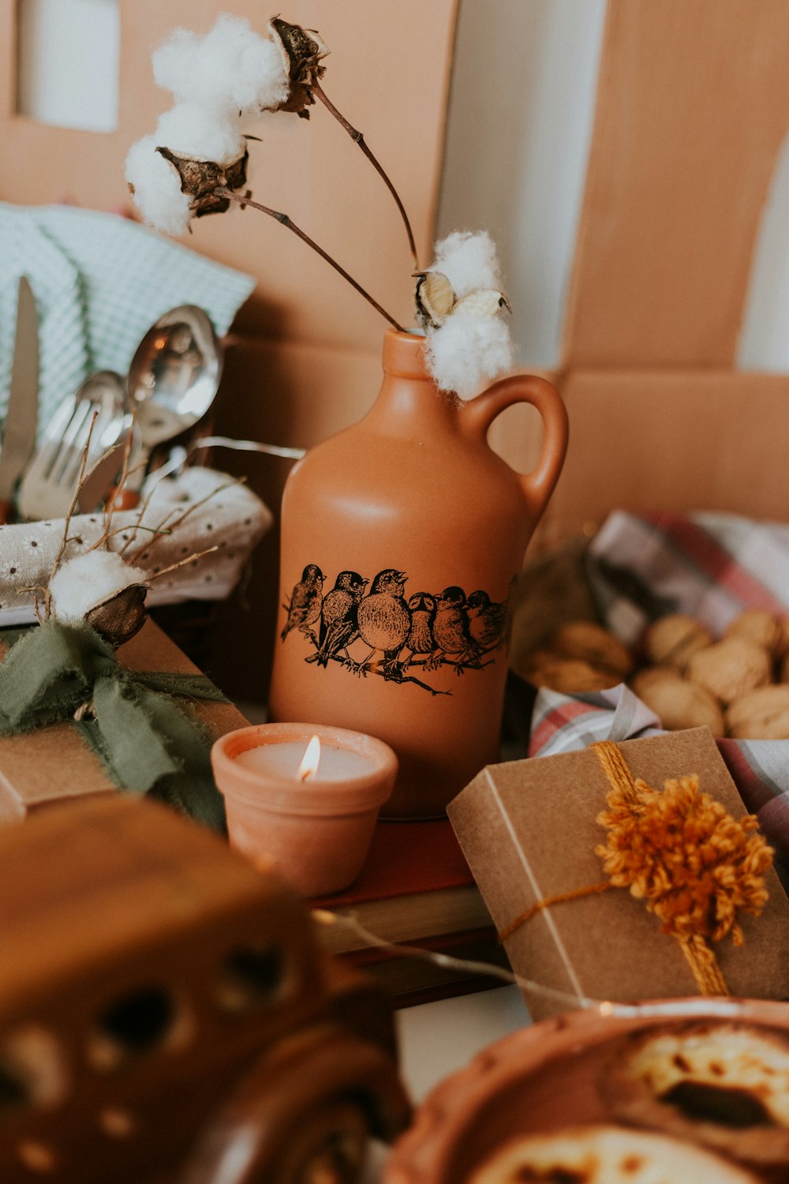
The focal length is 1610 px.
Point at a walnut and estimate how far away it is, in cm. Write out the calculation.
Position in the image: (563, 674)
Edges: (519, 665), (616, 682)
Size in the image = √((616 − 519)² + (682 − 665)²) = 98 px
Actual size ≈ 4.3 cm
Depth = focal length × actual size / size in the image = 1610 × 4.3 / 98 = 70.6 cm
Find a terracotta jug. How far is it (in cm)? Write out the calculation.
Position in the image: (408, 575)
Edges: (383, 814), (422, 338)
Size in the image = √((422 − 383)² + (814 − 338)²) = 478 px
Actual size ≈ 18.2 cm
Depth = focal length × actual size / size in the image = 1610 × 18.2 / 478 = 61.3 cm
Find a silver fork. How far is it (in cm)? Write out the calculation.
Position in the image: (71, 444)
Edges: (26, 518), (118, 374)
Size in the image = √((118 − 26)² + (518 − 374)²) = 171 px
Actual size ≈ 7.8 cm
Depth = focal length × actual size / size in the image = 1610 × 7.8 / 171 = 73.4 cm
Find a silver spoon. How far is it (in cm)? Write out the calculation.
Position in the image: (174, 376)
Edges: (146, 461), (196, 305)
Size in the image = √((196 − 146)² + (461 − 305)²) = 164 px
Actual size ≈ 7.5 cm
Depth = focal length × actual size / size in the image = 1610 × 7.5 / 164 = 73.6 cm
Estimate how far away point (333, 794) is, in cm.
52.9
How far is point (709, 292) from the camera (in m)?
0.82
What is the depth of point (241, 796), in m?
0.53
